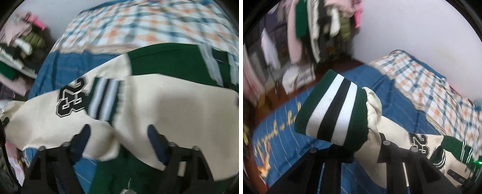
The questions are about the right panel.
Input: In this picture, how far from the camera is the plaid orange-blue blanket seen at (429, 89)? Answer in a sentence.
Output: Judging by eye, the plaid orange-blue blanket seen at (429, 89) is 52.3 centimeters from the camera.
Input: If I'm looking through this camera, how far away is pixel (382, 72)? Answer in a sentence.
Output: The z-distance from the camera to pixel (382, 72) is 52.5 centimeters.
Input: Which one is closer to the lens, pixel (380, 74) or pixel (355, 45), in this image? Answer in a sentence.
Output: Of pixel (380, 74) and pixel (355, 45), the shallower in depth is pixel (380, 74).
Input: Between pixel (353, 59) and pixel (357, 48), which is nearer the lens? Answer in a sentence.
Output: In the depth comparison of pixel (357, 48) and pixel (353, 59), the closer one is pixel (357, 48).
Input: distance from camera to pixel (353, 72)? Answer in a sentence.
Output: Looking through the camera, pixel (353, 72) is about 50.8 centimeters away.
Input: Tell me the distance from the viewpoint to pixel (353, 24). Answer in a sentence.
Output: The camera is separated from pixel (353, 24) by 96.3 centimeters.
